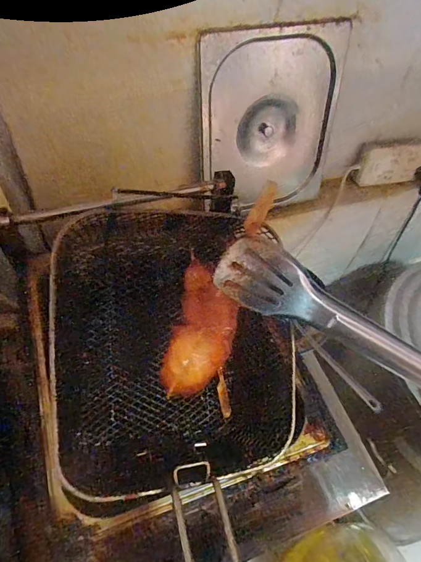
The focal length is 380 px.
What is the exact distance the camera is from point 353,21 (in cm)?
65.8

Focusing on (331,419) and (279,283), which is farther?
(331,419)

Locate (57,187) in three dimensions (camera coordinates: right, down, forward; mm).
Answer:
(-267, -163, 658)

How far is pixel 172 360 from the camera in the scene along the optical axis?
28.2cm

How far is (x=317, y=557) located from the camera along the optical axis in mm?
1205

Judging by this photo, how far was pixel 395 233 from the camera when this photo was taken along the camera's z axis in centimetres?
100.6

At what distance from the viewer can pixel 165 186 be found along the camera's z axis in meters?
0.726

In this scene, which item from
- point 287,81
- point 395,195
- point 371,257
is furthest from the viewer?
point 371,257

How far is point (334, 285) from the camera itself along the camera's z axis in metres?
1.079

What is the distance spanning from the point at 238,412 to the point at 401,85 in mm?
769

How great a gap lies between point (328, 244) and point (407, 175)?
242 mm

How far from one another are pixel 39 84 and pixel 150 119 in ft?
0.590

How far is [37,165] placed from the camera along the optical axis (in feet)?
2.047

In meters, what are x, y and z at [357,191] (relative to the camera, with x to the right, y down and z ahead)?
(0.348, -0.213, 0.898)

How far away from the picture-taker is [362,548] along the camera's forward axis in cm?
116.5

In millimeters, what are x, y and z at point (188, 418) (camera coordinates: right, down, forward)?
(-22, 139, 383)

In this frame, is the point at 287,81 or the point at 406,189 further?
the point at 406,189

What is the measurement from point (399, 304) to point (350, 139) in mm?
370

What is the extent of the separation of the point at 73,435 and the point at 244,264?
8.83 inches

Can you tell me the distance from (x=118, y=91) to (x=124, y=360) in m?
0.470

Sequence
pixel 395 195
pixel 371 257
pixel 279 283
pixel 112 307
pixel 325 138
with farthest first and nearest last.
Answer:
pixel 371 257 → pixel 395 195 → pixel 325 138 → pixel 112 307 → pixel 279 283

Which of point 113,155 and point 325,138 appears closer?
point 113,155

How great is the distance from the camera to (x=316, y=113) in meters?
0.731
